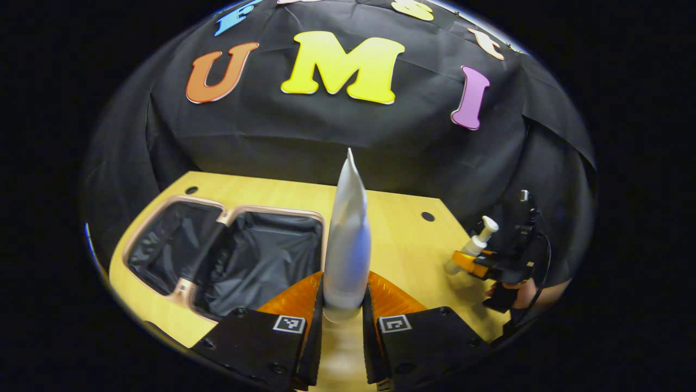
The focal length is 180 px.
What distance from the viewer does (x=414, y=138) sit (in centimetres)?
47.1

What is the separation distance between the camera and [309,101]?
396 mm

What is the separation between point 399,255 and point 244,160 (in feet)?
1.836

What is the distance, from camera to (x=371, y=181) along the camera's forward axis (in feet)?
1.861

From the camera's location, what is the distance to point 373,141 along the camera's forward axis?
478 mm

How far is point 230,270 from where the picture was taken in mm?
242

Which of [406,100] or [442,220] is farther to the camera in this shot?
[442,220]

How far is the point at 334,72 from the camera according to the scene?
1.140ft

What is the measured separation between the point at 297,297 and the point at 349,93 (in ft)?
1.623

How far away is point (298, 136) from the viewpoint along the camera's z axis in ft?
1.504

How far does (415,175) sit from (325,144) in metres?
0.320

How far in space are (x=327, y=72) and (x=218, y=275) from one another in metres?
0.592

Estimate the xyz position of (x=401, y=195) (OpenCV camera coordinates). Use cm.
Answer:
(19.7, -0.9, 60.3)

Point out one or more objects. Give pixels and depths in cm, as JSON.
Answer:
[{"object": "white squeeze tube", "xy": [348, 239], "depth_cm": 8.9}, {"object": "wooden table", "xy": [402, 239], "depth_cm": 41.6}, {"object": "pink-rimmed suitcase", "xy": [228, 256], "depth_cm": 26.4}]

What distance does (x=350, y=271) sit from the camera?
0.090 metres

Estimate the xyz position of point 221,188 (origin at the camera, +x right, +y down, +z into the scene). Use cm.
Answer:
(-41.6, -3.4, 46.0)

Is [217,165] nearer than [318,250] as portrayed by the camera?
No

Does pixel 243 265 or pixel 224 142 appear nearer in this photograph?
pixel 243 265
